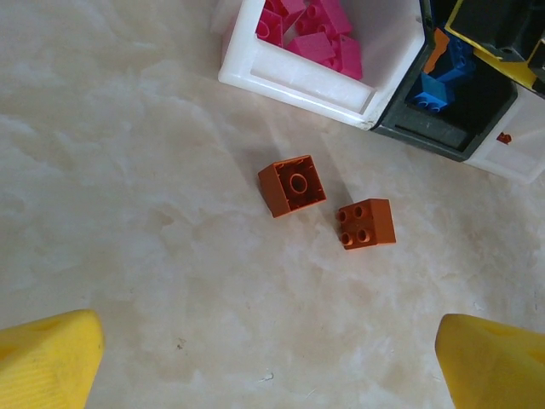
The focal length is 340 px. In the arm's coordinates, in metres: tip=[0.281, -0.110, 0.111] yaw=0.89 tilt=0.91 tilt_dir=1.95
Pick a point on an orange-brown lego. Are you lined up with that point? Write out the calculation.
Orange-brown lego: at (292, 187)
Spot straight below the gripper: (169, 321)
Gap right in the picture ~ 0.061 m
Gap up in the picture ~ 0.079 m
Picture right, in the arm's axes = (cos(yaw), sin(yaw)) = (cos(0.89), sin(0.89)) = (0.629, 0.777)
Picture up, in the arm's axes = (-sin(yaw), cos(yaw)) = (-0.777, 0.629)
Move = gap right * picture right + gap up * picture up = 0.061 * (0.629, 0.777) + 0.079 * (-0.777, 0.629) = (-0.023, 0.097) m
Goal = tip + move = (0.281, -0.110) + (-0.023, 0.097) = (0.258, -0.013) m
Distance to move = sqrt((-0.023)**2 + 0.097**2) = 0.100 m
Lined up (within 0.02 m)? 0.100 >= 0.02, so no
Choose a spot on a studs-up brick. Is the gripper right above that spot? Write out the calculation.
Studs-up brick: at (324, 16)
Spot straight below the gripper: (169, 321)
Gap right in the picture ~ 0.083 m
Gap up in the picture ~ 0.214 m
Picture right, in the arm's axes = (cos(yaw), sin(yaw)) = (cos(0.89), sin(0.89)) = (0.629, 0.777)
Picture up, in the arm's axes = (-sin(yaw), cos(yaw)) = (-0.777, 0.629)
Move = gap right * picture right + gap up * picture up = 0.083 * (0.629, 0.777) + 0.214 * (-0.777, 0.629) = (-0.114, 0.199) m
Goal = tip + move = (0.281, -0.110) + (-0.114, 0.199) = (0.167, 0.089) m
Distance to move = sqrt((-0.114)**2 + 0.199**2) = 0.229 m
Lined up (within 0.02 m)? 0.229 >= 0.02, so no
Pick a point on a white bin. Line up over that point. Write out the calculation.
White bin: at (388, 30)
Spot straight below the gripper: (169, 321)
Gap right in the picture ~ 0.116 m
Gap up in the picture ~ 0.194 m
Picture right, in the arm's axes = (cos(yaw), sin(yaw)) = (cos(0.89), sin(0.89)) = (0.629, 0.777)
Picture up, in the arm's axes = (-sin(yaw), cos(yaw)) = (-0.777, 0.629)
Move = gap right * picture right + gap up * picture up = 0.116 * (0.629, 0.777) + 0.194 * (-0.777, 0.629) = (-0.078, 0.212) m
Goal = tip + move = (0.281, -0.110) + (-0.078, 0.212) = (0.203, 0.102) m
Distance to move = sqrt((-0.078)**2 + 0.212**2) = 0.226 m
Already lined up (within 0.02 m)? 0.226 >= 0.02, so no
